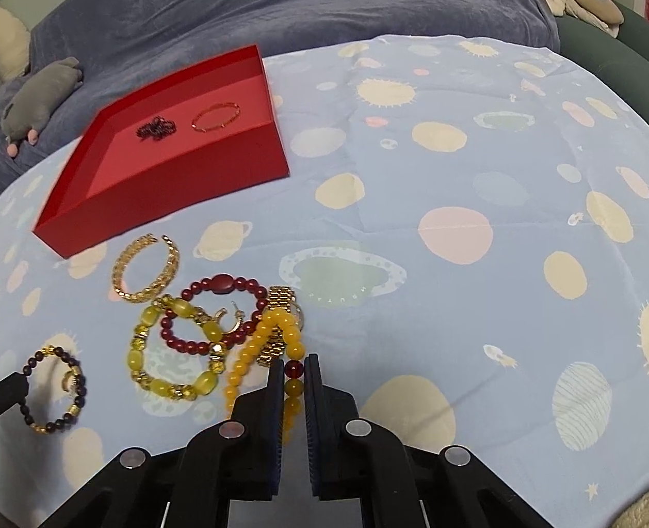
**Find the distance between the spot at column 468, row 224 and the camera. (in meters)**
0.190 m.

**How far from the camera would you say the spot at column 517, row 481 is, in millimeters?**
Around 105 mm.

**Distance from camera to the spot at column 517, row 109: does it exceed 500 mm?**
No.

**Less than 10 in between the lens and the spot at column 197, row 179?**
Yes.

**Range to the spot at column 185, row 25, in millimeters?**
Depth: 860 mm.

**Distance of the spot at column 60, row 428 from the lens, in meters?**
Its depth is about 0.145 m.

